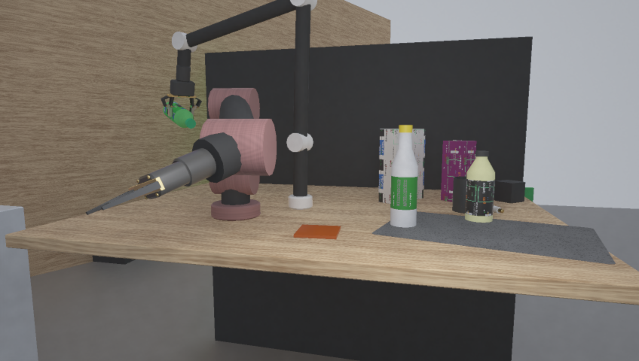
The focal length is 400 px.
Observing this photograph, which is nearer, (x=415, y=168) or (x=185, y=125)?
(x=415, y=168)

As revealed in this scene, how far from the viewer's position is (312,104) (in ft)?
5.08

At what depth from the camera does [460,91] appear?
1.41 metres

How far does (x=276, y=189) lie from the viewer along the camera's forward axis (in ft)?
4.84

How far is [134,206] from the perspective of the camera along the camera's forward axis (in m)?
1.16

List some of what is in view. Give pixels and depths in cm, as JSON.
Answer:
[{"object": "bottle", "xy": [181, 116], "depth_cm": 126.8}, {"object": "box", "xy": [455, 164], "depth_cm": 120.5}, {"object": "cube", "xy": [509, 191], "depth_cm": 120.4}]

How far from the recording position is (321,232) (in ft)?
2.78

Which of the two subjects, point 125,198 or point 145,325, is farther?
point 145,325

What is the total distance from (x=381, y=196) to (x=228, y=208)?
0.48 metres

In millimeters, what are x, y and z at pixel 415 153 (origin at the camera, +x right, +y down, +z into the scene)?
(297, -83, 1240)

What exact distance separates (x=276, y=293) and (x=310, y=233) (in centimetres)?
94.1

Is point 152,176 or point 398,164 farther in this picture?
point 398,164

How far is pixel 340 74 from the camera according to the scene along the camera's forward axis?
1507 millimetres

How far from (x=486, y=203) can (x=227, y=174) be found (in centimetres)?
63.7

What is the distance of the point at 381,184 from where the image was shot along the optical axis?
1.21m

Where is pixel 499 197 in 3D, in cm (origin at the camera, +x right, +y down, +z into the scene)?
(55.5, 5.2, 123.9)

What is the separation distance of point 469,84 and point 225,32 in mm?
838

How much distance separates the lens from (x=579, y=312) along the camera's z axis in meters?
2.06
